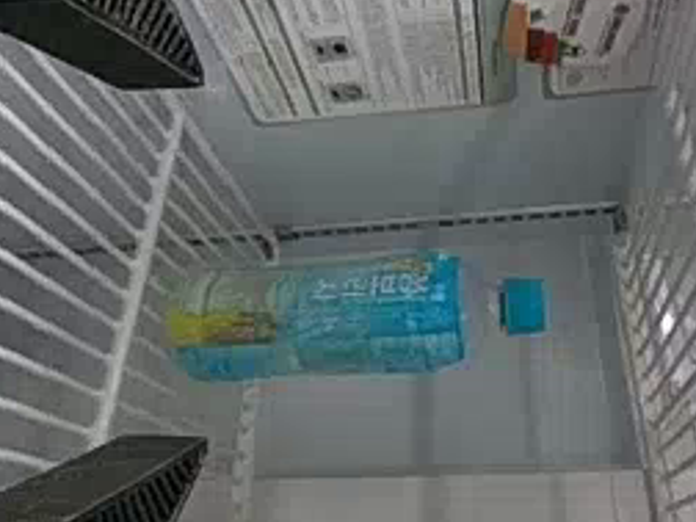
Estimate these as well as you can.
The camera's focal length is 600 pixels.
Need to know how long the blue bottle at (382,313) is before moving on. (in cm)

15.8 cm

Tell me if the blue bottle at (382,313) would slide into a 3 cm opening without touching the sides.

no

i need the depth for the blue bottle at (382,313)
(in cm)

30.6 cm

